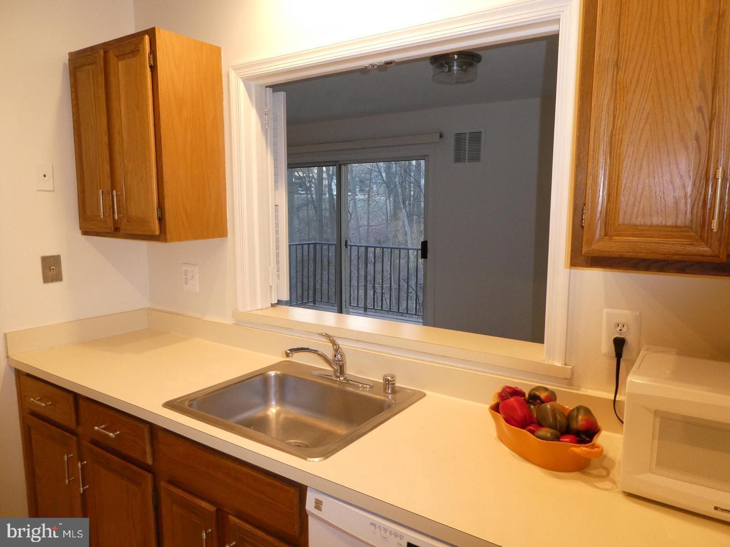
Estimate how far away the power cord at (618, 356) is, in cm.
131.9
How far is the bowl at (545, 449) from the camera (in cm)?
126.8
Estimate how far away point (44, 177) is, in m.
2.071
